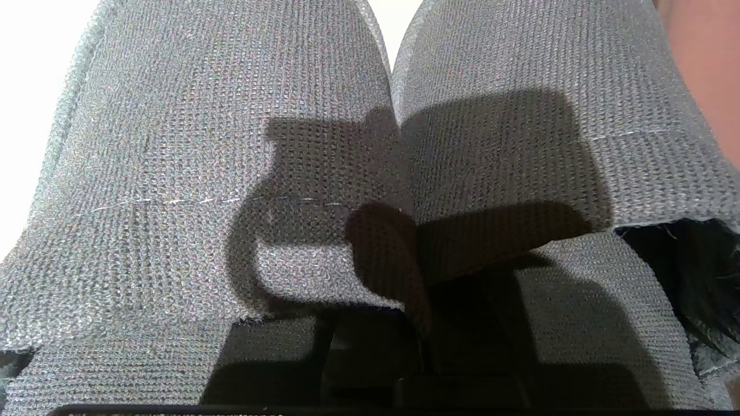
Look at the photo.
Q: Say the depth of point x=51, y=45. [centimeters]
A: 46.8 centimeters
